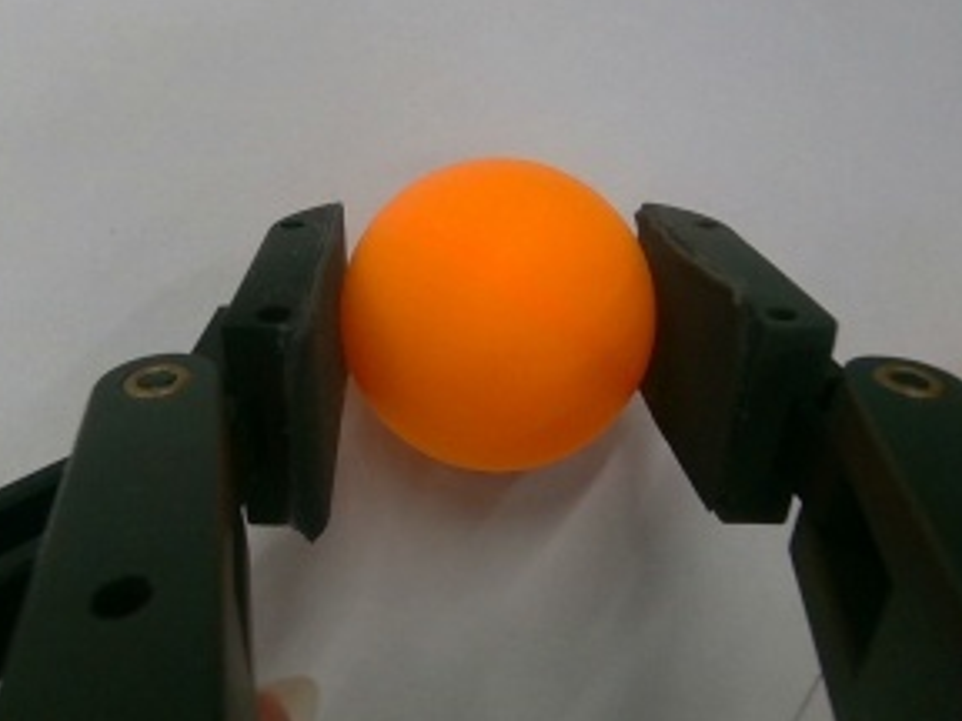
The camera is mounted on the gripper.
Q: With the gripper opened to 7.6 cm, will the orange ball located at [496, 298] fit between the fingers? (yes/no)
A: Yes.
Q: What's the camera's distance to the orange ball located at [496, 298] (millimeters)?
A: 81 mm.
